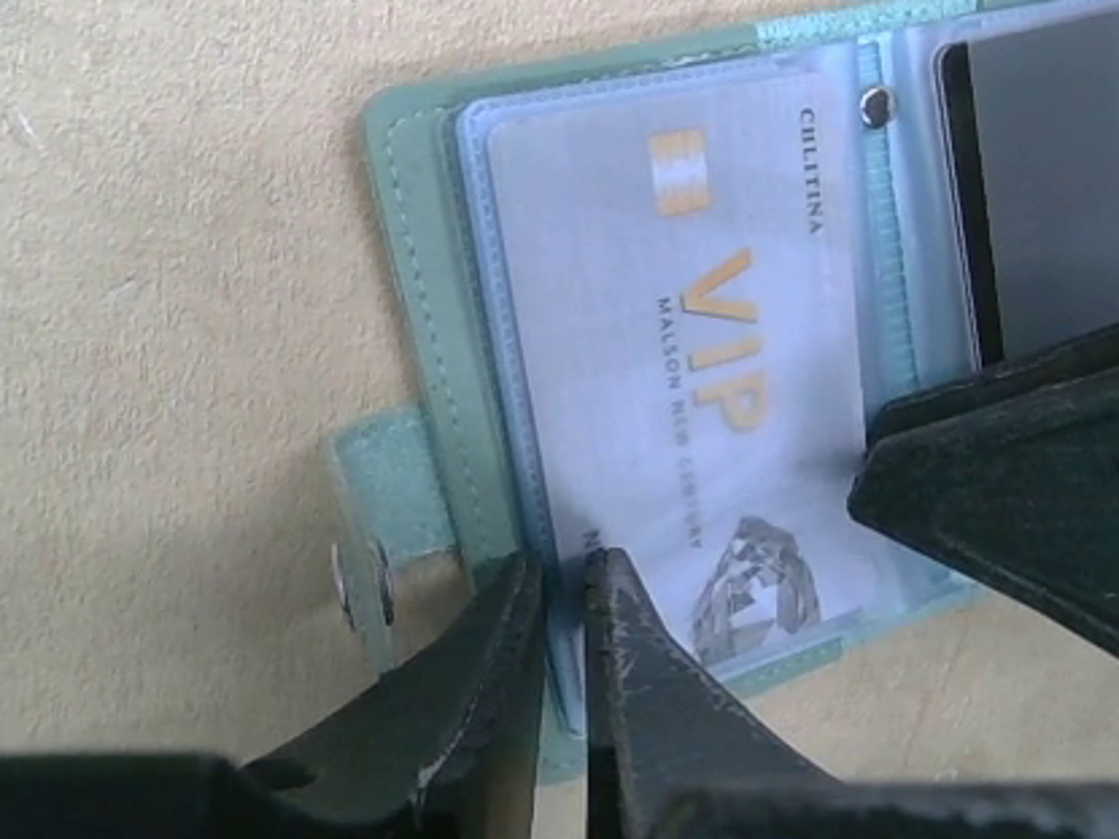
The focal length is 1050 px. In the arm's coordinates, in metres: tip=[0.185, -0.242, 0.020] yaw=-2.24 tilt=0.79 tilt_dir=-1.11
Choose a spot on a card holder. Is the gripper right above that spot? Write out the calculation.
Card holder: at (427, 476)
Where the gripper would land: (544, 558)
Error right in the picture ≈ -0.018 m
Error up in the picture ≈ 0.014 m
Picture right, in the arm's axes = (cos(yaw), sin(yaw)) = (cos(-2.24), sin(-2.24)) = (-0.620, -0.784)
Picture up, in the arm's axes = (-sin(yaw), cos(yaw)) = (0.784, -0.620)
Move = error right · picture right + error up · picture up = -0.018 · (-0.620, -0.784) + 0.014 · (0.784, -0.620) = (0.022, 0.005) m
Target = tip + move = (0.185, -0.242) + (0.022, 0.005) = (0.207, -0.237) m
Length of the move = √(0.022² + 0.005²) = 0.023 m
Lined up (within 0.02 m)? 0.023 ≥ 0.02, so no
